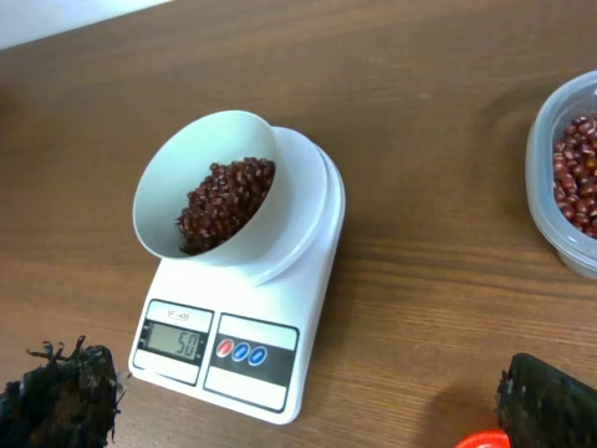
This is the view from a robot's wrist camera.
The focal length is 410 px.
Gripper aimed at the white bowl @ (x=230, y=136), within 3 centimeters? No
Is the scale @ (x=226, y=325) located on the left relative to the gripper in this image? Yes
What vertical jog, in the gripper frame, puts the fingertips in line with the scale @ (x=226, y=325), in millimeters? 122 millimeters down
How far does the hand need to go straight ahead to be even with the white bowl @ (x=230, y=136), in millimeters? 244 millimeters
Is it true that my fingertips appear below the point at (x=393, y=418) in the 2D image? No
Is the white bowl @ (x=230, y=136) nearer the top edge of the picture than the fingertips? Yes
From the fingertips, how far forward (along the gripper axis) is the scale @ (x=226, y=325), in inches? 6.7 inches
